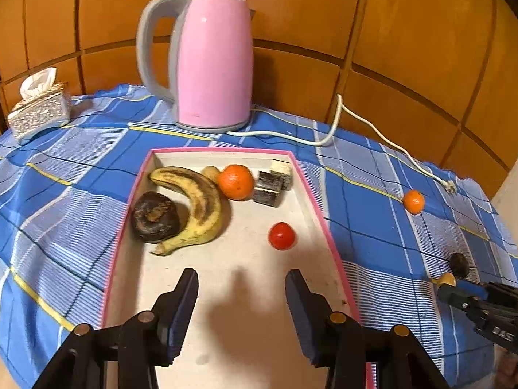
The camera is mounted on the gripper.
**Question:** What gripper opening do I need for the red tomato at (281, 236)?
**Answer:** ~2.4 cm

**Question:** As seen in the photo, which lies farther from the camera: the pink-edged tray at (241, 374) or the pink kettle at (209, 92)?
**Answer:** the pink kettle

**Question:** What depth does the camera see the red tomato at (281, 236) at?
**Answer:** ~20.1 cm

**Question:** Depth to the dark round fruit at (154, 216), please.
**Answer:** ~19.5 cm

